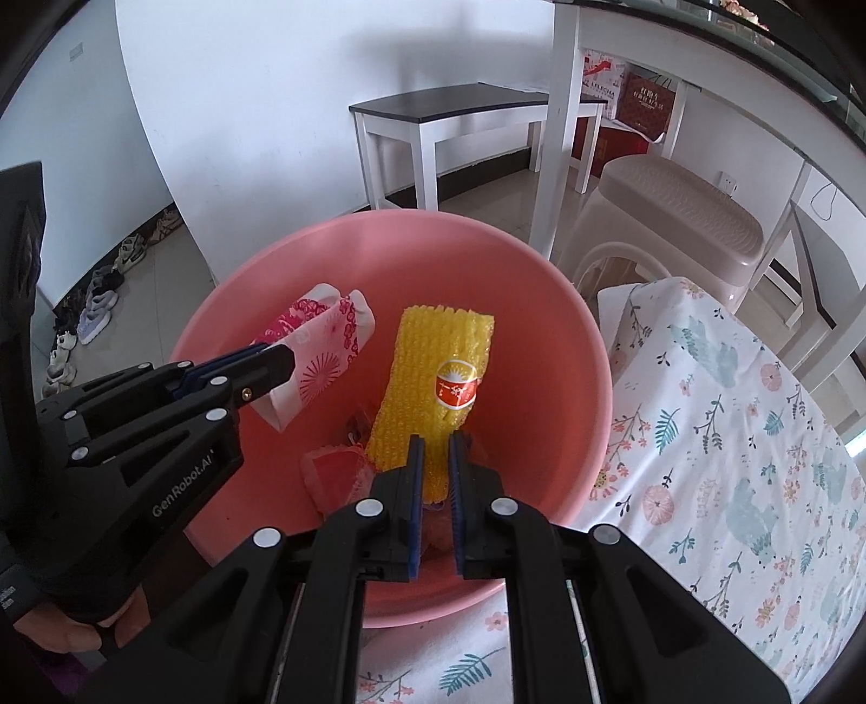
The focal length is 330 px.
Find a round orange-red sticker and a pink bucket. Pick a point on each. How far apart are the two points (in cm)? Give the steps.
Round orange-red sticker: pixel (455, 377), depth ≈ 12.1 cm
Pink bucket: pixel (419, 248), depth ≈ 21.1 cm
Gap across the image ≈ 8.1 cm
Depth gap = 21.1 - 12.1 = 9.0 cm
Distance = √(gap across the image² + depth gap²) = √(8.1² + 9.0²) = 12.1 cm
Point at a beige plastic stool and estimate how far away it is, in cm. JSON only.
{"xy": [654, 213], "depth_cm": 33.6}
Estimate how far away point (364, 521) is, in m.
0.072
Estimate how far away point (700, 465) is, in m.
0.134
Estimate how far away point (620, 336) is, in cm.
24.1
